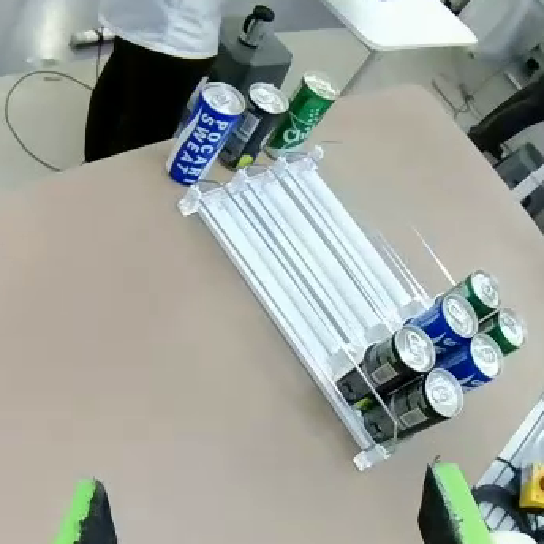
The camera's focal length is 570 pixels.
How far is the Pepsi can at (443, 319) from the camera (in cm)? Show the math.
Real size: about 5.3 cm
Endpoints: (432, 305), (463, 344)
Size in the image = sqrt((463 - 432)^2 + (344 - 305)^2) = 50 px
Distance = focal length * real size / size in the image = 570 * 5.3 / 50 = 60.4 cm
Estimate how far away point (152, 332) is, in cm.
59.8
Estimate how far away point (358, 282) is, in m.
0.741
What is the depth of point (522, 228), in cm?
100.2
